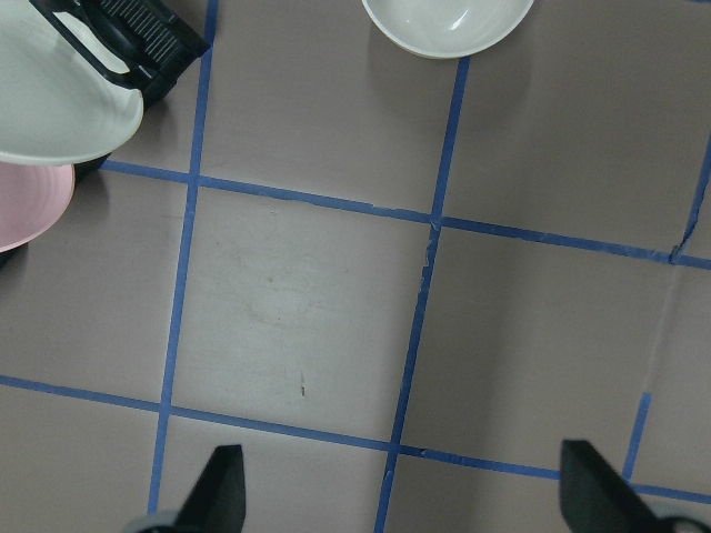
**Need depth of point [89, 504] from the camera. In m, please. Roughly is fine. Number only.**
0.55

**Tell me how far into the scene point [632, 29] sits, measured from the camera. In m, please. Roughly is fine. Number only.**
0.47

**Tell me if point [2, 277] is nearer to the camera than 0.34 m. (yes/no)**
no

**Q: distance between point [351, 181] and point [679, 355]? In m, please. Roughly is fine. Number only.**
0.37

